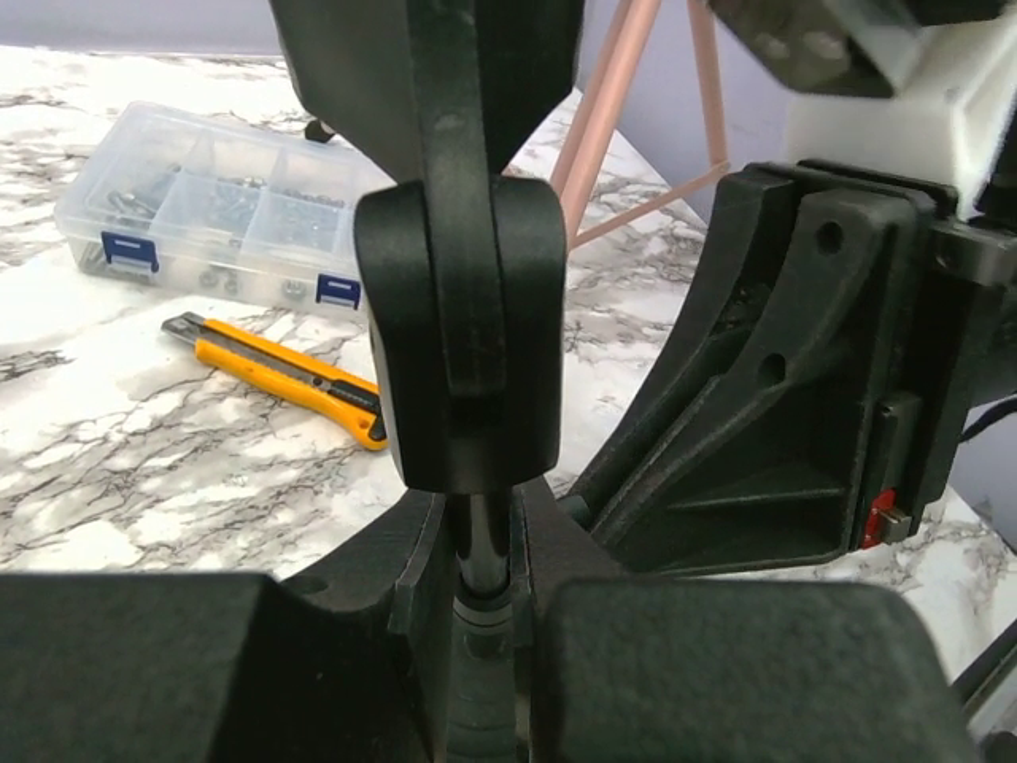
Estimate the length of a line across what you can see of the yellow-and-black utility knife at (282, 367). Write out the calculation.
Actual size ≈ 2.9 cm
Opposite edges: (269, 394), (292, 350)
Size in the image = sqrt((292 - 269)^2 + (394 - 350)^2) = 50 px
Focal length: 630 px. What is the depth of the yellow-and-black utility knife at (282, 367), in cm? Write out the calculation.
Distance = focal length * actual size / size in the image = 630 * 2.9 / 50 = 36.5 cm
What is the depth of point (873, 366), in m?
0.147
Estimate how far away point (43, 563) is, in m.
0.274
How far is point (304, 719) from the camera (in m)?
0.048
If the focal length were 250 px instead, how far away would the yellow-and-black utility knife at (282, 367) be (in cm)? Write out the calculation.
Distance = focal length * actual size / size in the image = 250 * 2.9 / 50 = 14.5 cm
